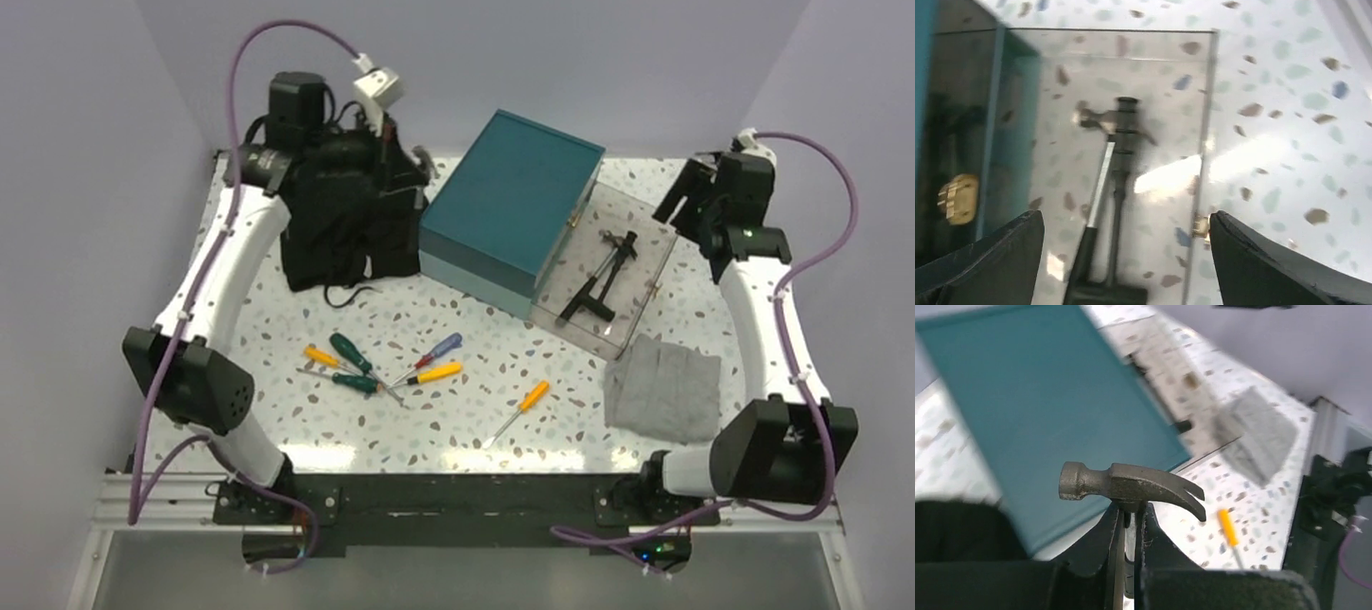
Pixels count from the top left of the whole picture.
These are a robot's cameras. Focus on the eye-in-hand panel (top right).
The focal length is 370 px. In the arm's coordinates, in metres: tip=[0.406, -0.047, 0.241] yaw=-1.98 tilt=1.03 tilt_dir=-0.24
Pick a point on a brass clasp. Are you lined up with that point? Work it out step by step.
Brass clasp: pixel (959, 198)
Where the gripper would land if lowered vertically: (1190, 219)
Error right in the picture ~ -0.160 m
Error up in the picture ~ 0.015 m
Picture right, in the arm's axes = (cos(yaw), sin(yaw)) = (cos(-1.98), sin(-1.98)) = (-0.398, -0.917)
Picture up, in the arm's axes = (-sin(yaw), cos(yaw)) = (0.917, -0.398)
Move = error right * picture right + error up * picture up = -0.160 * (-0.398, -0.917) + 0.015 * (0.917, -0.398) = (0.077, 0.141) m
New position = tip + move = (0.406, -0.047) + (0.077, 0.141) = (0.483, 0.094) m
Distance to move = sqrt(0.077**2 + 0.141**2) = 0.161 m
Lined up (within 0.02 m)? 0.161 >= 0.02, so no
